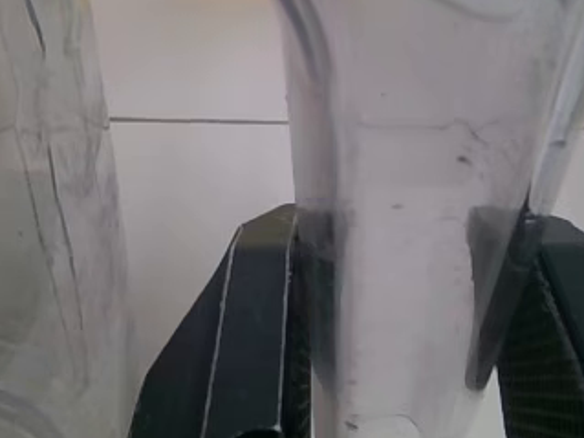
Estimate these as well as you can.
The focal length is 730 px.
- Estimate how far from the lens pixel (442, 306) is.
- 77 mm
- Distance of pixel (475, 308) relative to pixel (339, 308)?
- 14 mm
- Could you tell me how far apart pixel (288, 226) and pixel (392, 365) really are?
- 20 mm
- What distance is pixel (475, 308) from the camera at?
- 78 mm
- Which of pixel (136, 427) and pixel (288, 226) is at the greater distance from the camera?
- pixel (288, 226)
